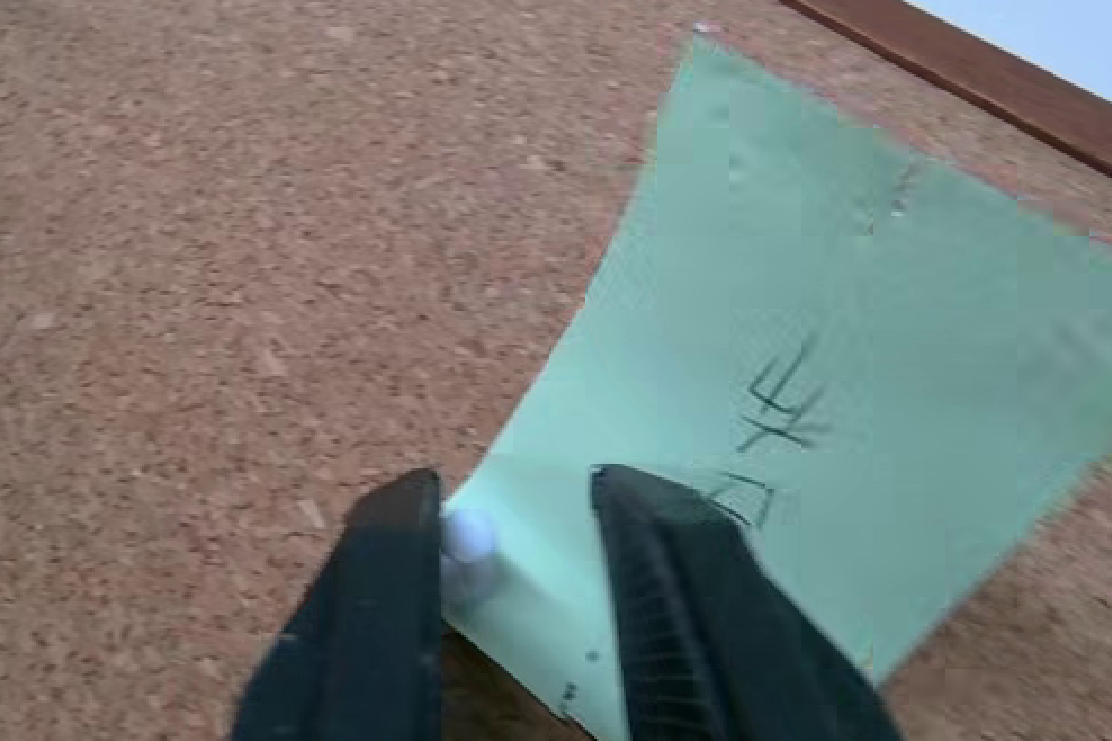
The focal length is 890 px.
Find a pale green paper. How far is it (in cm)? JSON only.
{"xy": [984, 359], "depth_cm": 7.9}
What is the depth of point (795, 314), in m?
0.091
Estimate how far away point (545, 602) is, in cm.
10.6
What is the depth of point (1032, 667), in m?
0.103
